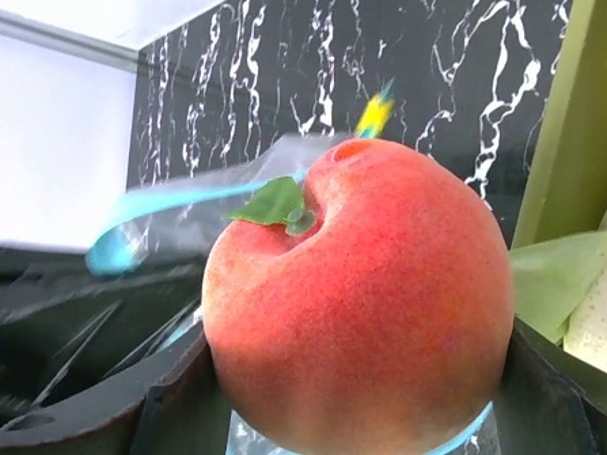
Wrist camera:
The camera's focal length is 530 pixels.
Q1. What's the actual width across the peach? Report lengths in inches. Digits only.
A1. 2.6

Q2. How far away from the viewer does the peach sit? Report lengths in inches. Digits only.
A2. 3.7

